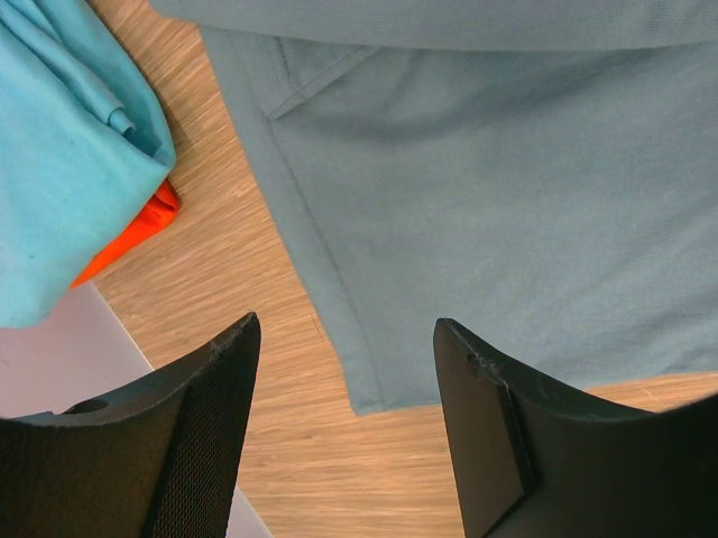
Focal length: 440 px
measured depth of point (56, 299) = 30.0 cm
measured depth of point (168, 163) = 22.9 cm
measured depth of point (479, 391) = 9.9 cm
